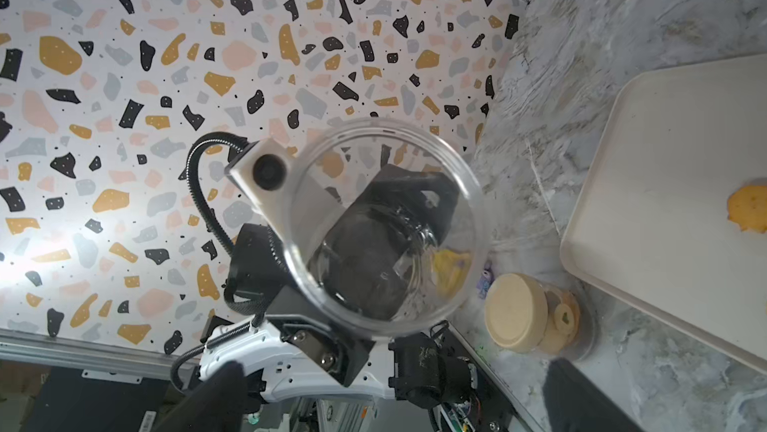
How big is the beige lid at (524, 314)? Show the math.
Actual span ≈ 7.6 cm
Opposite edges: (485, 303), (547, 321)
Span in the image = √((547 − 485)² + (321 − 303)²) = 65 px
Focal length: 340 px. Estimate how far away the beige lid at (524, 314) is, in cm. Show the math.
Distance = focal length × actual span ÷ span in the image = 340 × 7.6 ÷ 65 = 39.8 cm
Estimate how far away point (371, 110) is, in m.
0.772
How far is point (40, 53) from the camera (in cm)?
58.7
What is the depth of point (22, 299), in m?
0.612
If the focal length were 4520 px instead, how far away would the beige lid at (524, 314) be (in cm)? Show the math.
Distance = focal length × actual span ÷ span in the image = 4520 × 7.6 ÷ 65 = 528.5 cm
